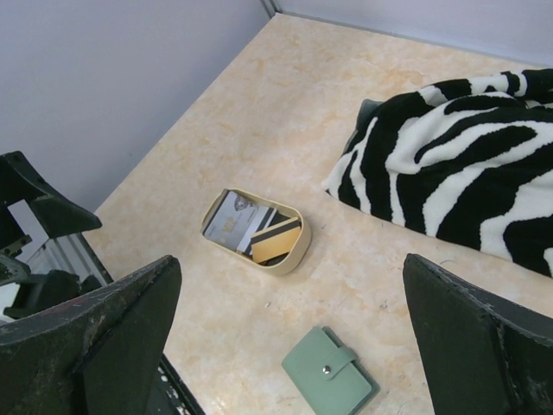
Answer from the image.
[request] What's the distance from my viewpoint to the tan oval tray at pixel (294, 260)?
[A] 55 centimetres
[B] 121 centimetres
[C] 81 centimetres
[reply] [A] 55 centimetres
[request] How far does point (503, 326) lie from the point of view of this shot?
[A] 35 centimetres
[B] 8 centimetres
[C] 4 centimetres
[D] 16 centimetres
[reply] [B] 8 centimetres
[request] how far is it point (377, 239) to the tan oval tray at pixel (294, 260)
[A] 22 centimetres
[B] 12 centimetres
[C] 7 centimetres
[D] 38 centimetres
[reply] [B] 12 centimetres
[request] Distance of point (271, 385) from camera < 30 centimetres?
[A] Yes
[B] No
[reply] [B] No
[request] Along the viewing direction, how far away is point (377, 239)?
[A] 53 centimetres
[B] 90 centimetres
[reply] [A] 53 centimetres
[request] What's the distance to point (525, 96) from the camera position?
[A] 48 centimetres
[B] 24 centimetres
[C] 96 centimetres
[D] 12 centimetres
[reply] [A] 48 centimetres
